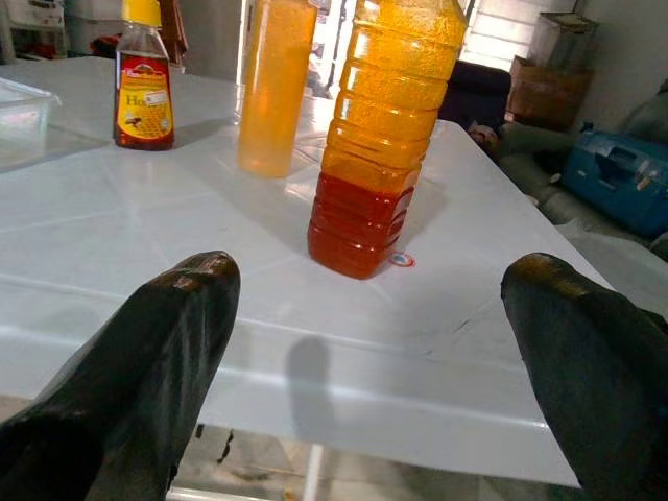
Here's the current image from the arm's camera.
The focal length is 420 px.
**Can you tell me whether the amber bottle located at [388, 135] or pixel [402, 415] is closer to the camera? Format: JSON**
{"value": "pixel [402, 415]"}

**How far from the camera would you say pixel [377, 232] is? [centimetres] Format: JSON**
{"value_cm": 26.2}

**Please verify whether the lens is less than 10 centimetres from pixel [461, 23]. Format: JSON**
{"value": false}

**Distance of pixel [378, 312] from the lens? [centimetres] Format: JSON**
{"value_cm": 24.8}

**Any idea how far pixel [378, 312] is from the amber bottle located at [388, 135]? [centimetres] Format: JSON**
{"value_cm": 10.2}

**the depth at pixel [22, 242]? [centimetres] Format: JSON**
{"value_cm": 24.6}

